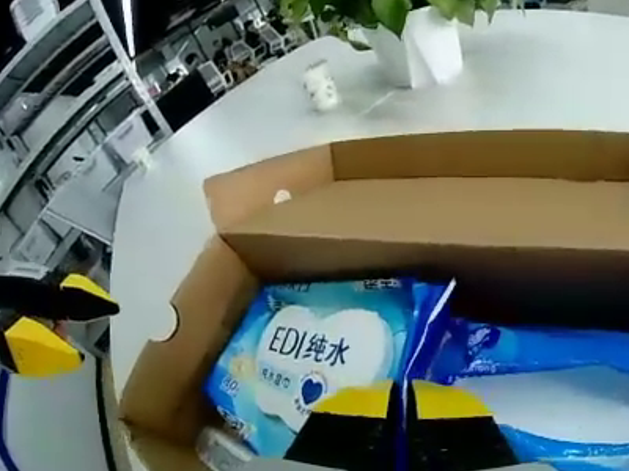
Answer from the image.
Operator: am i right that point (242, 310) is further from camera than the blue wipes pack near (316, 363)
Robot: Yes
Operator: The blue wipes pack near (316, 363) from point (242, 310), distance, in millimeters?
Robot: ~100 millimeters
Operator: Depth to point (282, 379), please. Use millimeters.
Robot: ~171 millimeters
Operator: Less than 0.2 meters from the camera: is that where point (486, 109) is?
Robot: No
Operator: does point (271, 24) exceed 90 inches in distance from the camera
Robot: Yes
